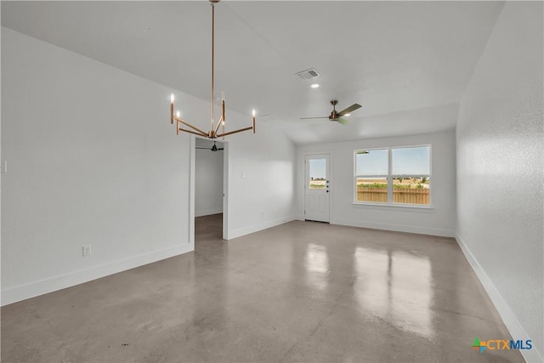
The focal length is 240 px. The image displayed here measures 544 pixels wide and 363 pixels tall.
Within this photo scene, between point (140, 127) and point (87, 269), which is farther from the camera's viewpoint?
point (140, 127)

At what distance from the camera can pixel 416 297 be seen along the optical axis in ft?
8.45

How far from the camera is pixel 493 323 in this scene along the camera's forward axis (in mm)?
2113

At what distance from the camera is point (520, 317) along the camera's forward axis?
1800 mm

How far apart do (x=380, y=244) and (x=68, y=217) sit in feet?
16.6

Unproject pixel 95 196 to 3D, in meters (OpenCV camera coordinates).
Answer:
(-2.27, 0.20, 3.04)

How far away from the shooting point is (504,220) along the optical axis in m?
2.11

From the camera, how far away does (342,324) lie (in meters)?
2.09

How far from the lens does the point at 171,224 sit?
13.0ft

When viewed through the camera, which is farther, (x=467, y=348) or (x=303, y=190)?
(x=303, y=190)

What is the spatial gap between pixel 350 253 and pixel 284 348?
105 inches

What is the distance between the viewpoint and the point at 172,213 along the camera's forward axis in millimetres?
3959

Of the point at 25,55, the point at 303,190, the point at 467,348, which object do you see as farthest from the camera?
the point at 303,190

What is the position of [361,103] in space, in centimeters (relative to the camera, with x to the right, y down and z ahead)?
(171, -149, 450)

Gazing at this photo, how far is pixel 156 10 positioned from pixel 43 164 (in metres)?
2.10

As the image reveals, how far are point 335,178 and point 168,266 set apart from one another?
199 inches

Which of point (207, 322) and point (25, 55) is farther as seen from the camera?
point (25, 55)

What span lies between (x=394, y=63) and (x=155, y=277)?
163 inches

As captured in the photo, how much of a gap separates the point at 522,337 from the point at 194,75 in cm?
435

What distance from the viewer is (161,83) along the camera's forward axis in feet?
12.2

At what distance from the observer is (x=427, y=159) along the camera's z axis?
19.0ft

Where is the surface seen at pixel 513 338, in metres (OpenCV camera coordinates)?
(1.94, 1.26, 1.89)

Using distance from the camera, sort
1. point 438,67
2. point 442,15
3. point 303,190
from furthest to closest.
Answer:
point 303,190 → point 438,67 → point 442,15
